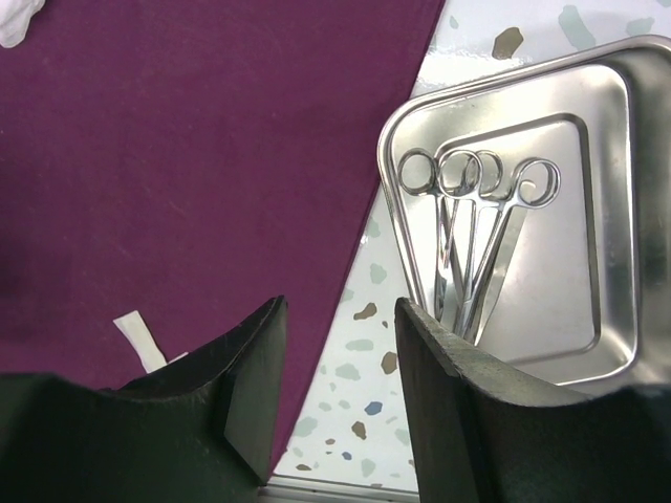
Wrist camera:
- From the fingertips, how far forward (along the gripper axis) is the cloth near x=190, y=170 in metres? A rough figure will do. Return JSON.
- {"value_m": 0.14}
- Work out how far left or right the cloth near x=190, y=170 is from the claw. Use metres. A rough figure will do. Return JSON. Positive means right.
- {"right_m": -0.10}
